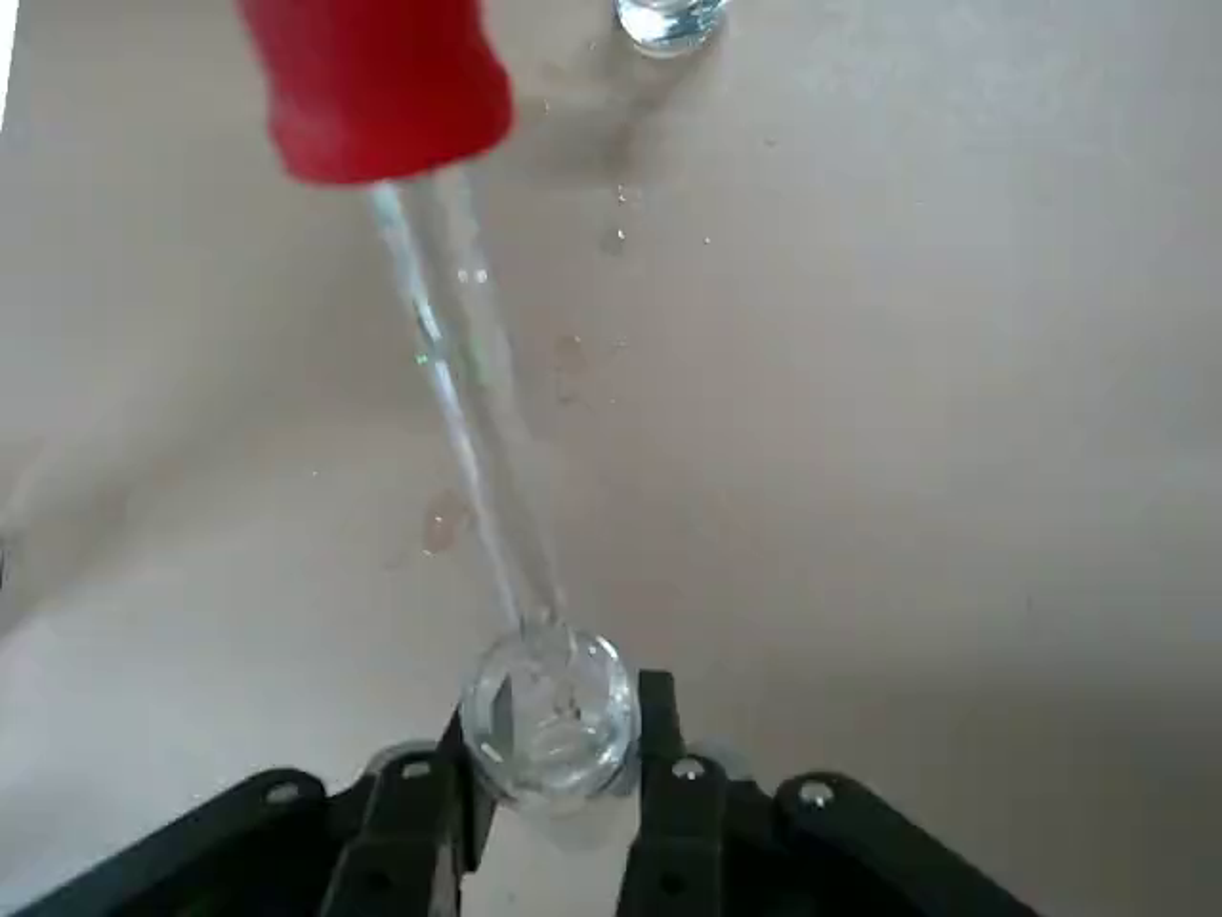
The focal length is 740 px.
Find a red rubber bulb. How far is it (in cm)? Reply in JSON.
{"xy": [388, 86], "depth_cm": 8.8}
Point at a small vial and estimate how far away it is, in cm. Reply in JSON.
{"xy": [673, 33], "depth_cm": 36.5}
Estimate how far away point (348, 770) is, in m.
0.343
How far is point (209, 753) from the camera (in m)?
0.356
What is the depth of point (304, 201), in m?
0.390
